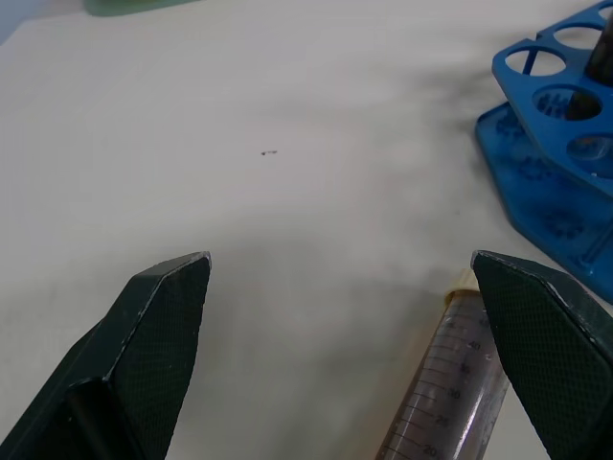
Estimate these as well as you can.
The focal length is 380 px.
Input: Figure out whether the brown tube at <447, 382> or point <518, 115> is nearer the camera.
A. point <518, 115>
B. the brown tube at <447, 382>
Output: B
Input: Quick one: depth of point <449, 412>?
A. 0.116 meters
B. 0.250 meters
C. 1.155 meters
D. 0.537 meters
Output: A
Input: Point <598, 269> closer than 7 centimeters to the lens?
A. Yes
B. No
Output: B
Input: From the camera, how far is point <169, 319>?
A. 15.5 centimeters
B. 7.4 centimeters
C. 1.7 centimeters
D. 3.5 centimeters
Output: B
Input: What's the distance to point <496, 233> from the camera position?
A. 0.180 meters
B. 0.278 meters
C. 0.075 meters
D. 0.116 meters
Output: A
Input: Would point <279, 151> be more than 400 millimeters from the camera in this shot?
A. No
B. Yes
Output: A
